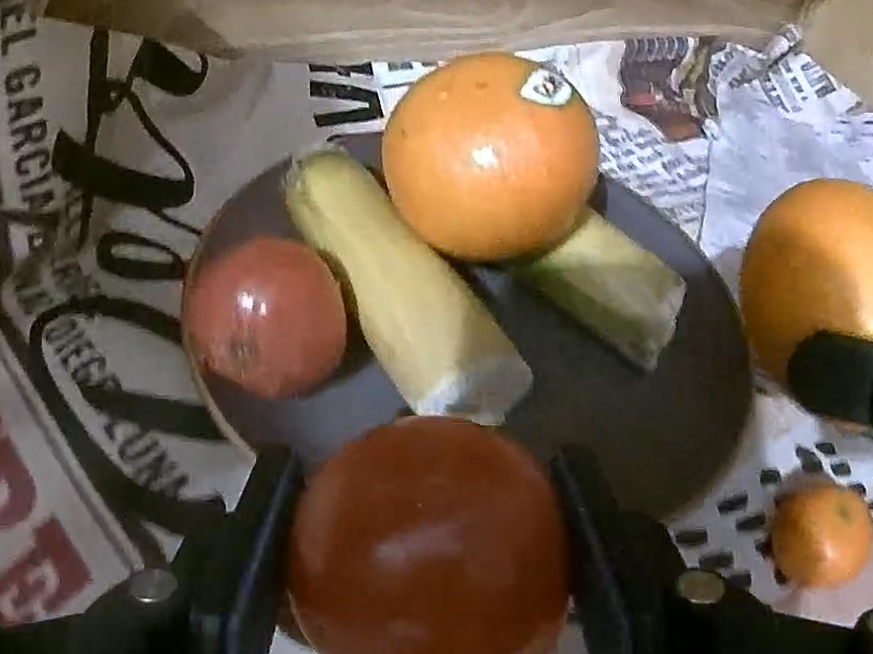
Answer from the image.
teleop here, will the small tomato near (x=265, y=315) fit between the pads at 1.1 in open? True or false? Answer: False
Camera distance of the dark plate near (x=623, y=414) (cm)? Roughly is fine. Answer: Approx. 21 cm
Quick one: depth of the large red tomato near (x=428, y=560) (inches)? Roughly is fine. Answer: Approx. 3 in
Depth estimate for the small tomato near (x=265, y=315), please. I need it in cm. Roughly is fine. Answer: Approx. 17 cm
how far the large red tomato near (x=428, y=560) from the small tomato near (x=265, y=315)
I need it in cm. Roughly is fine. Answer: Approx. 10 cm
